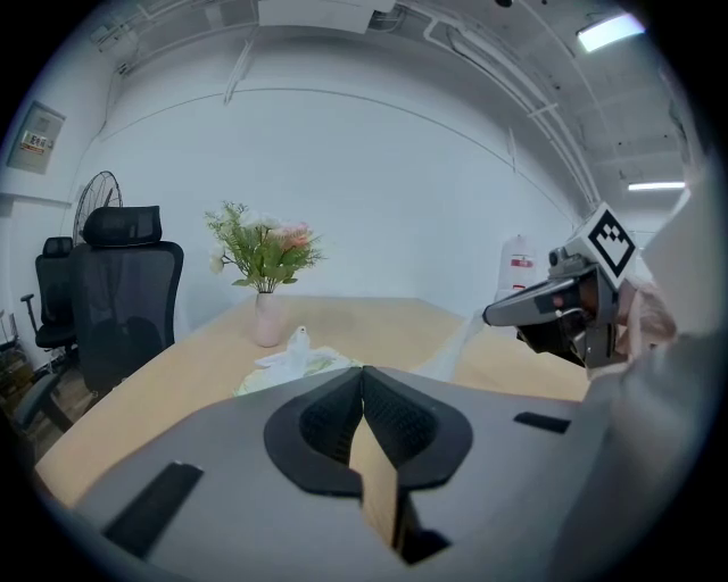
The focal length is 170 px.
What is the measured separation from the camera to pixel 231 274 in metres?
0.790

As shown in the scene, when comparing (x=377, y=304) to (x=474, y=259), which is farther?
(x=474, y=259)

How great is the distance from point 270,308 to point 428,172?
4.049 feet

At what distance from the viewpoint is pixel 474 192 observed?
1114 millimetres

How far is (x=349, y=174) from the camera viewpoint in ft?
2.878

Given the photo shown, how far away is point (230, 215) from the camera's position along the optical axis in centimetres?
25.2

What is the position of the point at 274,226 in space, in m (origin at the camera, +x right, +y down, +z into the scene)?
(-0.164, -0.112, 0.290)

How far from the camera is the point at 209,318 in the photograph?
2.567 feet

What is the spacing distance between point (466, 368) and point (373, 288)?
72.6 centimetres

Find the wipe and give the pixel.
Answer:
(457, 347)

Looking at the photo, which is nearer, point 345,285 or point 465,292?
point 345,285

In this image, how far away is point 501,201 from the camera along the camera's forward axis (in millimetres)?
1205

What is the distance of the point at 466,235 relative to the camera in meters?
1.135

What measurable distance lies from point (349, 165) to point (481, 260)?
1194 mm

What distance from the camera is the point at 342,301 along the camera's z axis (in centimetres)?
84.8

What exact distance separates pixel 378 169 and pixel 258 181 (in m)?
0.686

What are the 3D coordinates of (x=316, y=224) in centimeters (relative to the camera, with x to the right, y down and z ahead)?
(-24.6, -33.4, 87.3)

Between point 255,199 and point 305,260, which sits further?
point 255,199
